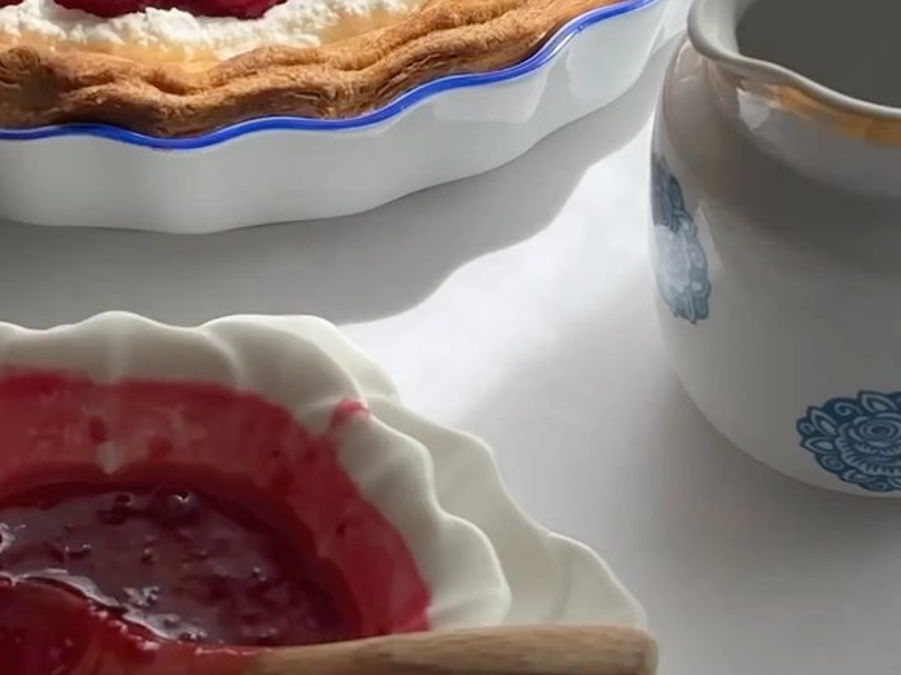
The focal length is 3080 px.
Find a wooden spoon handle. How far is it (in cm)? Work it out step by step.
Pixel: (475, 658)
Endpoints: (247, 663), (656, 655)
Apparent span = sqrt((656 - 247)^2 + (663 - 655)^2) = 409 px
Real span ≈ 5.3 cm
Depth = focal length * real span / apparent span = 3080 * 5.3 / 409 = 39.9 cm
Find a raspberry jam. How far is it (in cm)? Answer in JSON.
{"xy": [31, 643], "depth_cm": 42.2}
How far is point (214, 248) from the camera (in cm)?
54.5
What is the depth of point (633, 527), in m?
0.494
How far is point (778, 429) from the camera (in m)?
0.472
